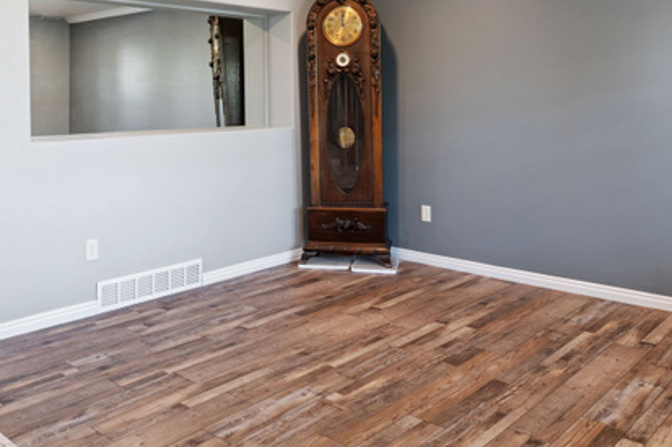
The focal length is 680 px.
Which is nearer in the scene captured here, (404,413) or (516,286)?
(404,413)

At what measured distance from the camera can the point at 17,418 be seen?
278 cm

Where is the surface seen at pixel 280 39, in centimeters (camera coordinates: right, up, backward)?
(-42, 140, -490)

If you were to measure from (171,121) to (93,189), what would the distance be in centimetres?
243

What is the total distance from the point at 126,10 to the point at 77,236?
137 inches

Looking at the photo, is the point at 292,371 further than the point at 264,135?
No

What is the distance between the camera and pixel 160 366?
326 cm

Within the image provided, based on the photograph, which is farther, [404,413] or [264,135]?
[264,135]

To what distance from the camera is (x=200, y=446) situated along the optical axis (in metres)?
2.58

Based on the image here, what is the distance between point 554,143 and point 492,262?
3.07 feet

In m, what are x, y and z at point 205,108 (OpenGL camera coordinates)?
(-1.15, 1.04, -5.82)

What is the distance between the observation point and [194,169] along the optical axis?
173 inches

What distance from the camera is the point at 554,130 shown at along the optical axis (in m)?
4.31

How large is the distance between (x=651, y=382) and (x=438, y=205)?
2109 millimetres

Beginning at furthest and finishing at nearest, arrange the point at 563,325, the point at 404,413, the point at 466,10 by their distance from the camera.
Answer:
the point at 466,10
the point at 563,325
the point at 404,413

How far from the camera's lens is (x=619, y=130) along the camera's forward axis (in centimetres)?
407

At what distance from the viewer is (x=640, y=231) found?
4104 millimetres

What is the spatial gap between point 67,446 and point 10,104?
1815 mm

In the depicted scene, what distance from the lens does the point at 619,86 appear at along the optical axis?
4.01 metres

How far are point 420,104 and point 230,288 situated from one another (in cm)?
188

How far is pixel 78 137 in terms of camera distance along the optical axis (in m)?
3.84

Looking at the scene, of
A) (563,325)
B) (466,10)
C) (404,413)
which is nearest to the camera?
(404,413)

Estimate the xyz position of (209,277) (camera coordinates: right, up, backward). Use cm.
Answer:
(-84, -31, -456)
